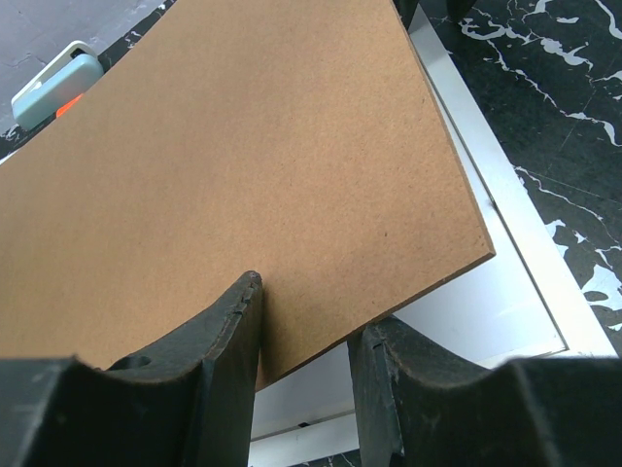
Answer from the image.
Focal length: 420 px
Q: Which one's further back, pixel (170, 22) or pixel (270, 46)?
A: pixel (170, 22)
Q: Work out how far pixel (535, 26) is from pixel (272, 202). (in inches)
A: around 8.0 inches
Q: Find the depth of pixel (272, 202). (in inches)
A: around 6.8 inches
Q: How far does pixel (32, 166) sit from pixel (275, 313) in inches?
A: around 13.8 inches
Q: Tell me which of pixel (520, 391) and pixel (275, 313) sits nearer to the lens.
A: pixel (520, 391)
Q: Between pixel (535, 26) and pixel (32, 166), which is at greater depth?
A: pixel (32, 166)
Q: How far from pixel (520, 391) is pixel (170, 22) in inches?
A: around 13.3 inches
